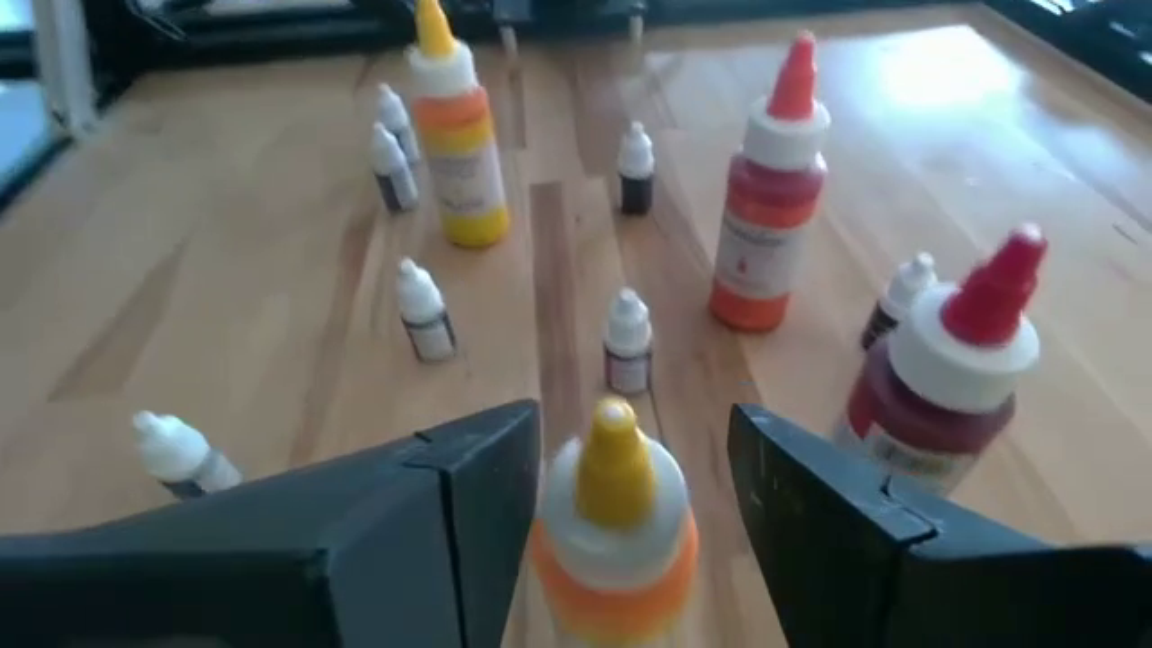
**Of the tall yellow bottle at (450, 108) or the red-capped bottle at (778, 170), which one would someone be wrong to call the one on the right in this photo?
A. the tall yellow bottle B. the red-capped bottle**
A

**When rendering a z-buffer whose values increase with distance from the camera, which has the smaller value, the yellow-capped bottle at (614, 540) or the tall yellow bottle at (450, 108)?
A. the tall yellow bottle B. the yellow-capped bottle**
B

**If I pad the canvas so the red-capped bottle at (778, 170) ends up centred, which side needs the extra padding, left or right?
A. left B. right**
B

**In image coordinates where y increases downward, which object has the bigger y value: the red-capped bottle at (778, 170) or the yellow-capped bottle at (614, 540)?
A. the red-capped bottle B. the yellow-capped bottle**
B

